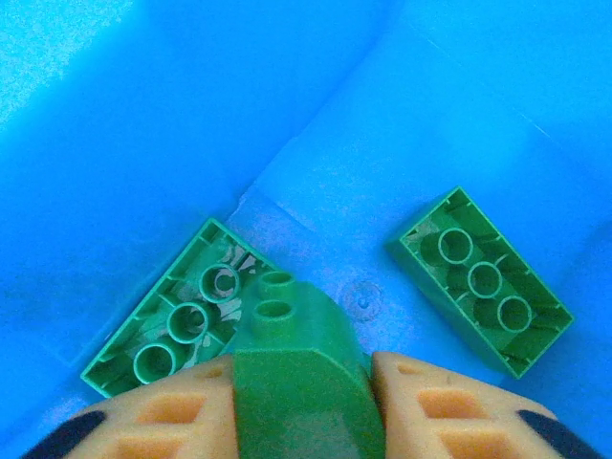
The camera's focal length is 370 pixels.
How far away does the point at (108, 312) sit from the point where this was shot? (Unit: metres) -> 0.106 metres
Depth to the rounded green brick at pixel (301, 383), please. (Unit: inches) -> 2.8 inches
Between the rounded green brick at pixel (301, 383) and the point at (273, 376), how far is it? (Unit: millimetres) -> 6 millimetres
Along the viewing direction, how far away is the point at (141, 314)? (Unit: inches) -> 4.7 inches
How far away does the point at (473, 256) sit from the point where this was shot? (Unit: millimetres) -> 145 millimetres
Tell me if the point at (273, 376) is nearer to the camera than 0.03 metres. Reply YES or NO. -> NO
